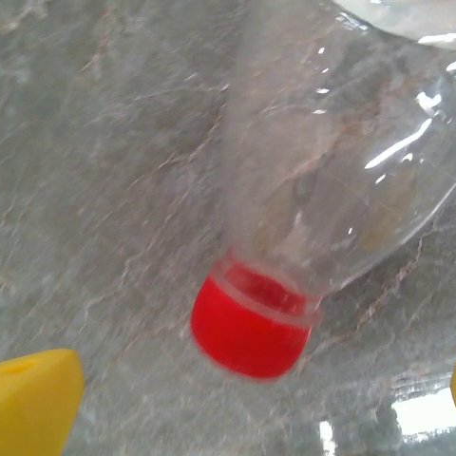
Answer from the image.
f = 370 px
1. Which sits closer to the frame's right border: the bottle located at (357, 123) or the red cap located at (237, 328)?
the bottle
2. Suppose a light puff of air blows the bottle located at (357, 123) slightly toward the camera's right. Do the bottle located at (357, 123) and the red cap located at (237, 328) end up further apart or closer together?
further apart
